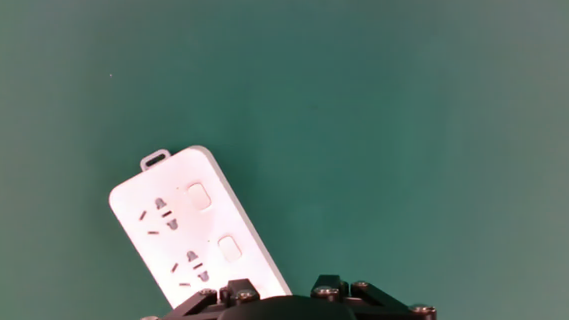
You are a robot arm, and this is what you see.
Q: Report the point-to-point distance between the power strip @ <191, 230> and the buttons @ <202, 195>. Tell me briefly.
A: That's roughly 25 mm.
Q: Can you tell how far the power strip @ <191, 230> is from the camera? Tell me briefly.
A: Maybe 310 mm.
Q: How far is the spot at pixel <331, 74> from the spot at pixel <125, 8>? Tell me briefly.
A: Somewhere around 152 mm.
